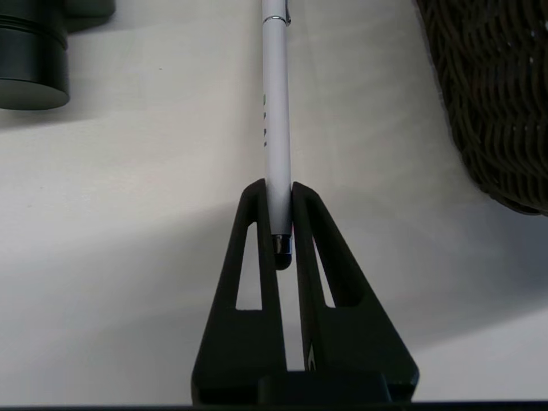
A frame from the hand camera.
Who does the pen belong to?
The photo gives no way to tell who owns the pen.
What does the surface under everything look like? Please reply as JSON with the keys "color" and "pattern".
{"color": "white", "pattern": "plain"}
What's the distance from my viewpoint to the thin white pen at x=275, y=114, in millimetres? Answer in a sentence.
It's roughly 136 mm from the lens.
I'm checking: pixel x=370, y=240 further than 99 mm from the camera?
yes
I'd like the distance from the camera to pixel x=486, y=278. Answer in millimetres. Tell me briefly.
About 183 mm from the camera.
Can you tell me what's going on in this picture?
A black two-fingered gripper has its tips on either side of the end of a white pen lying on a white surface, with part of a dark woven wicker item at the upper right and a dark cylindrical object at the upper left.
